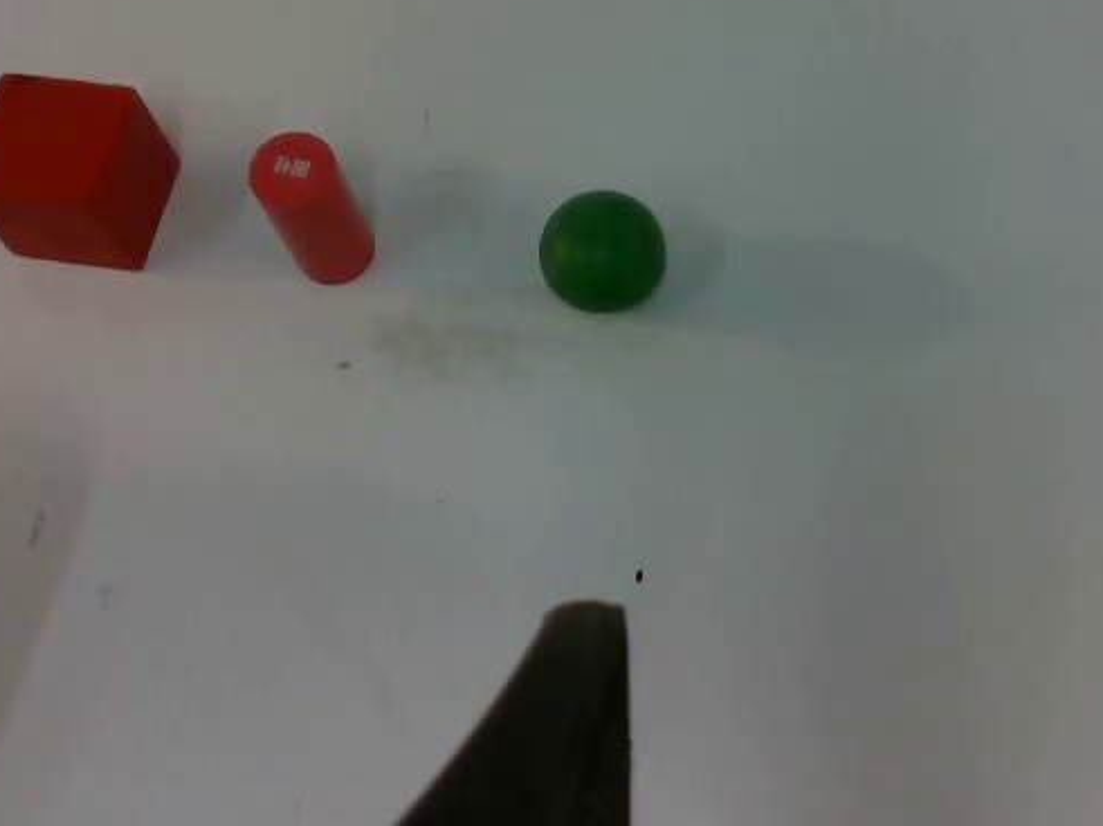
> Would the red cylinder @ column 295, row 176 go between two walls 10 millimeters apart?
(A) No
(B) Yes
(A) No
